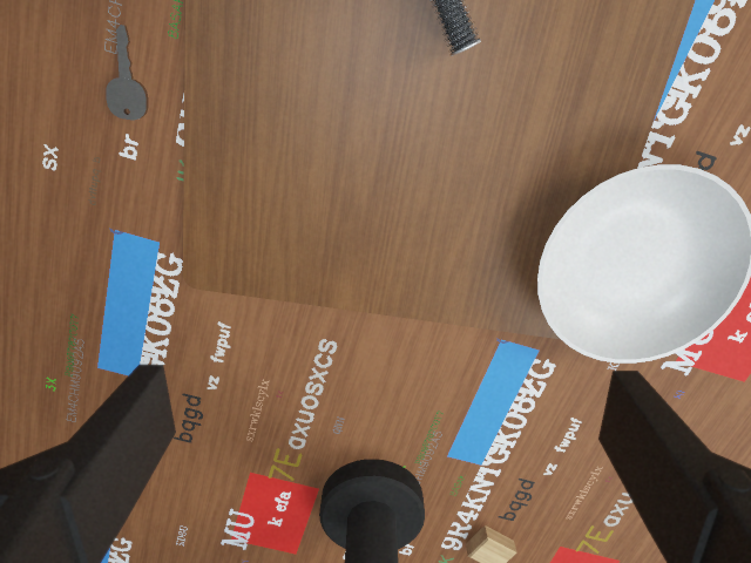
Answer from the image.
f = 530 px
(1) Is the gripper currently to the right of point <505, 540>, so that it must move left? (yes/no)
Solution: no
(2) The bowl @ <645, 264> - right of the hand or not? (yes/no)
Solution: yes
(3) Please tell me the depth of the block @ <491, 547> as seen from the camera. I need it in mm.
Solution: The range from the camera to the block @ <491, 547> is 471 mm.
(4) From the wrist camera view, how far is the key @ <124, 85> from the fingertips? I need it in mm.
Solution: The key @ <124, 85> lies roughly 298 mm from the fingertips.
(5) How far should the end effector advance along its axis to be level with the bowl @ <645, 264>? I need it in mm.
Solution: Along the tool axis, the bowl @ <645, 264> sits beyond the tool tip by 244 mm.
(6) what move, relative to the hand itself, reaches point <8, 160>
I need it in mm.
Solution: To touch point <8, 160>, the robot must shift its gripper 253 mm to the left, 14 mm up and 242 mm forward.
